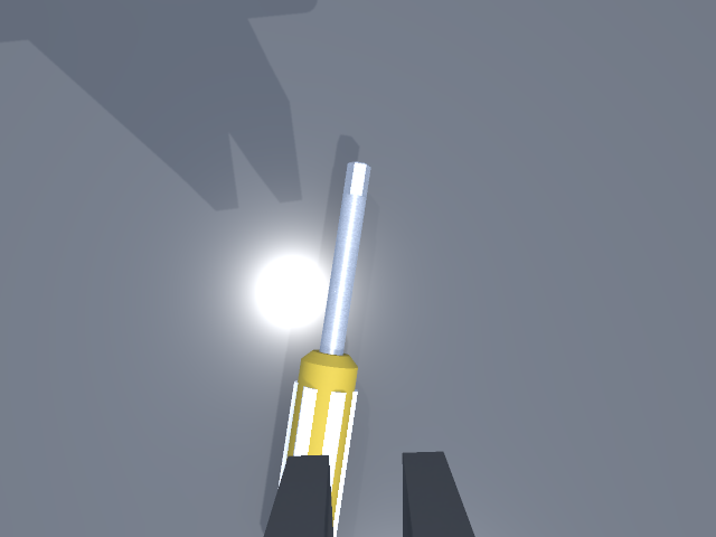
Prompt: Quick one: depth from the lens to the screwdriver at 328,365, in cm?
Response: Close to 17.4 cm.

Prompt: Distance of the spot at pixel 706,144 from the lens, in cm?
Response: About 20.8 cm from the camera.

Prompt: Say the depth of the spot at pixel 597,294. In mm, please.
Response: It's 203 mm away.

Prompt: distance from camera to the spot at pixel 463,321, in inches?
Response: Looks like 7.8 in.

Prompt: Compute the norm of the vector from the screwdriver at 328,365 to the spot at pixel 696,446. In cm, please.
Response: Roughly 13.2 cm in a straight line.

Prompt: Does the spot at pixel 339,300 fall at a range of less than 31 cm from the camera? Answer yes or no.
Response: yes

